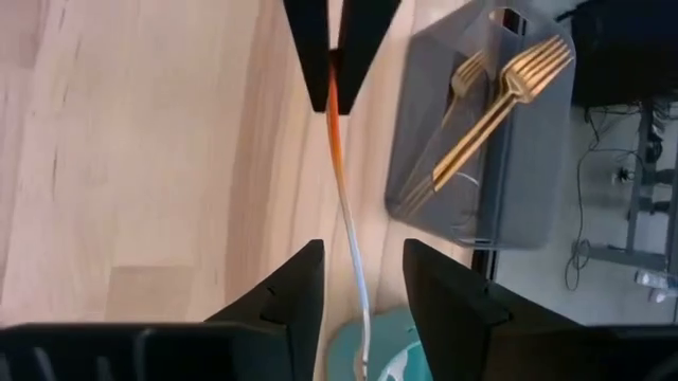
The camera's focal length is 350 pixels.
<question>Find the left/right offset of the gold fork near (535, 67) relative to the tips of the gripper. [inches] Roughly is fine. Return JSON. Positive means right.</question>
<answer>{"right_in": 7}</answer>
